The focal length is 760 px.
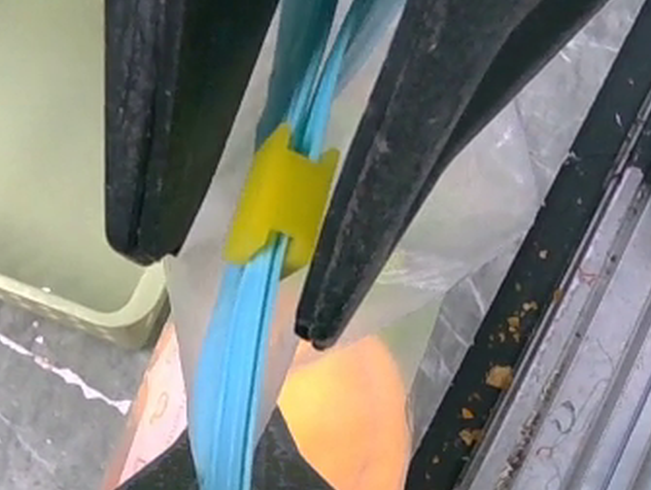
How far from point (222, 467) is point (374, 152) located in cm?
3.8

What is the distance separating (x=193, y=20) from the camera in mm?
77

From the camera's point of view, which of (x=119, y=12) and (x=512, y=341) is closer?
(x=119, y=12)

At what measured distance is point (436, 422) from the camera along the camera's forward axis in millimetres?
400

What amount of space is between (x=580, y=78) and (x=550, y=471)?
23.4cm

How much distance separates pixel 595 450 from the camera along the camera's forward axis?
390mm

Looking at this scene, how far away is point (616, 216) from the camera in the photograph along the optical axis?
0.442 meters

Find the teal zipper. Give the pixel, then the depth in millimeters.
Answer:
(224,485), 81 millimeters

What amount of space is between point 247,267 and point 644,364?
0.377 m

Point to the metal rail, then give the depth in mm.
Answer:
[591, 368], 407 mm

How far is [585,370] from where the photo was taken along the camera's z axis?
40.6cm

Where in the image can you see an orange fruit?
(342,409)

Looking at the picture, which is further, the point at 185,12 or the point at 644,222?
the point at 644,222

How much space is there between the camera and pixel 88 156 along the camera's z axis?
1.361ft

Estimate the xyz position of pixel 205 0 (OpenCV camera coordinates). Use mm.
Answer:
(-12, -25, 79)

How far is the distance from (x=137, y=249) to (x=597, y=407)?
0.358m

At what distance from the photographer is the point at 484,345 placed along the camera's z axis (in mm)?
420

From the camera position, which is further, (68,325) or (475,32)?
(68,325)

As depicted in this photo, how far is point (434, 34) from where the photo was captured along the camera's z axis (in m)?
0.070

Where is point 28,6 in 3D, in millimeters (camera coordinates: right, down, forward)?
(-174, -139, 446)
